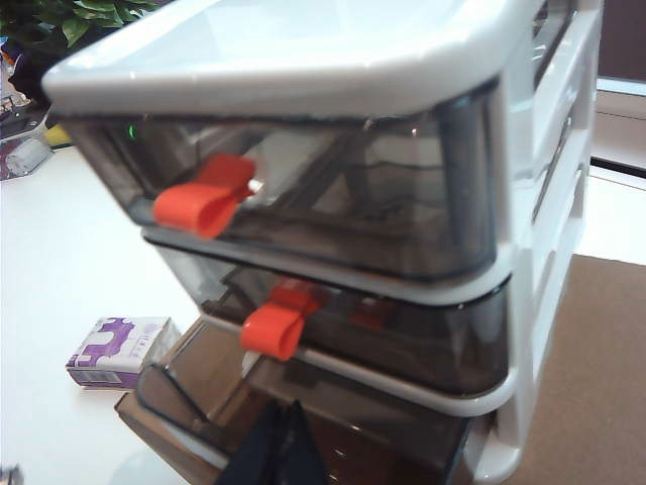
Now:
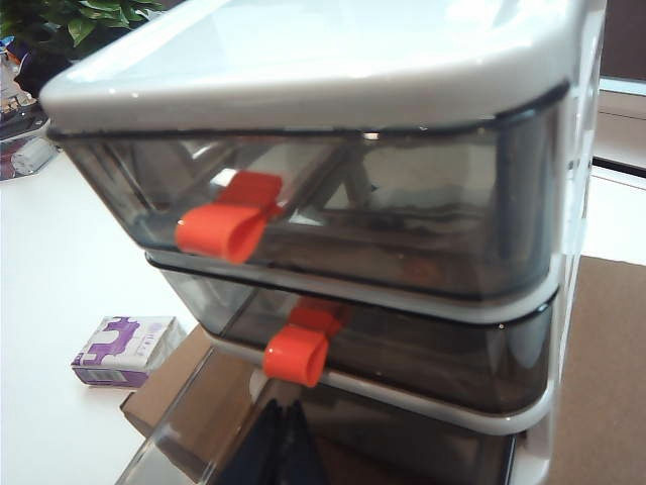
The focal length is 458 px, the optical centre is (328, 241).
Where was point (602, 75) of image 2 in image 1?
[595, 75]
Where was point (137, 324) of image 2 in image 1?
[132, 325]
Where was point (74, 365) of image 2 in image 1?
[68, 366]
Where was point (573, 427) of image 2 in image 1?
[567, 425]
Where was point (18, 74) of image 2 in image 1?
[12, 74]
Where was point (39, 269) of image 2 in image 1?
[34, 270]
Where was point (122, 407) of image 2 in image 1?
[117, 407]
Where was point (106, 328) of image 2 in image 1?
[101, 329]
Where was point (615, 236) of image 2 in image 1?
[609, 235]
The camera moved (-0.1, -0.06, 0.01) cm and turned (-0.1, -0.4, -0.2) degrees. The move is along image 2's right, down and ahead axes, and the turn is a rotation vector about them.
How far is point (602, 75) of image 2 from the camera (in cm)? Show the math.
Match in image 1: (595, 75)
Lens distortion: small
With the camera's turn undone = (595, 75) rotated by (0.1, 0.4, 0.2) degrees = (600, 74)
Disparity in x = 600 - 602 = -2 px, too small to triangulate
Estimated depth ≈ 52.7 cm
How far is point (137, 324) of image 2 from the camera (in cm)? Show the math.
Match in image 1: (132, 325)
Lens distortion: small
With the camera's turn undone = (132, 325) rotated by (0.1, 0.4, 0.2) degrees = (136, 323)
Disparity in x = 136 - 137 = -1 px, too small to triangulate
Estimated depth ≈ 37.8 cm
